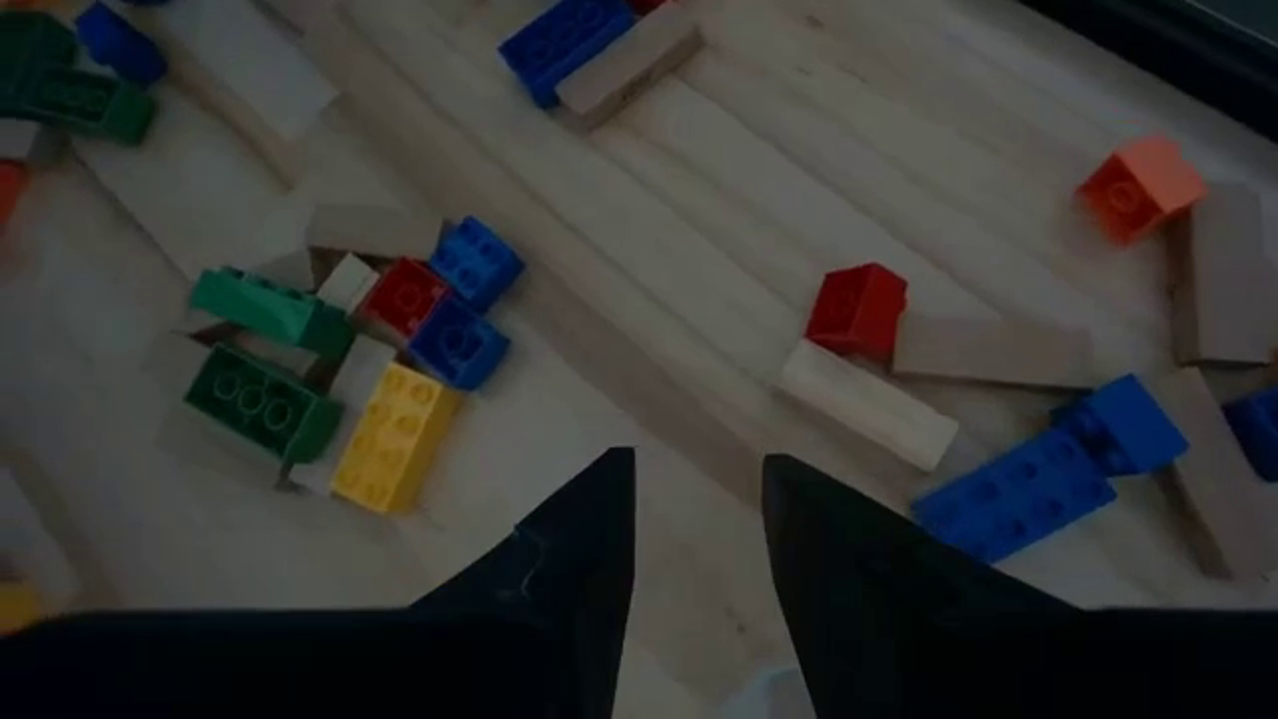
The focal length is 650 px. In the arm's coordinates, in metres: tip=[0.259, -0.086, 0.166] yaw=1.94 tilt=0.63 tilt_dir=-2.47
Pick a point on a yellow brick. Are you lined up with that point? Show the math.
Yellow brick: at (410, 410)
Going straight down, the gripper lands at: (756, 502)
Error right in the image ≈ -0.153 m
Error up in the image ≈ 0.040 m
Image right, in the arm's axes = (cos(yaw), sin(yaw)) = (cos(1.94), sin(1.94)) = (-0.361, 0.933)
Image up, in the arm's axes = (-sin(yaw), cos(yaw)) = (-0.933, -0.361)
Move = error right × image right + error up × image up = -0.153 × (-0.361, 0.933) + 0.040 × (-0.933, -0.361) = (0.018, -0.157) m
Goal = tip + move = (0.259, -0.086) + (0.018, -0.157) = (0.277, -0.243) m
Distance to move = √(0.018² + (-0.157)²) = 0.158 m
Lined up (within 0.02 m)? 0.158 ≥ 0.02, so no
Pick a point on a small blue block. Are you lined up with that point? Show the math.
Small blue block: at (460, 346)
Going straight down, the gripper lands at: (756, 502)
Error right in the image ≈ -0.132 m
Error up in the image ≈ 0.071 m
Image right, in the arm's axes = (cos(yaw), sin(yaw)) = (cos(1.94), sin(1.94)) = (-0.361, 0.933)
Image up, in the arm's axes = (-sin(yaw), cos(yaw)) = (-0.933, -0.361)
Move = error right × image right + error up × image up = -0.132 × (-0.361, 0.933) + 0.071 × (-0.933, -0.361) = (-0.019, -0.149) m
Goal = tip + move = (0.259, -0.086) + (-0.019, -0.149) = (0.240, -0.235) m
Distance to move = √((-0.019)² + (-0.149)²) = 0.150 m
Lined up (within 0.02 m)? 0.150 ≥ 0.02, so no
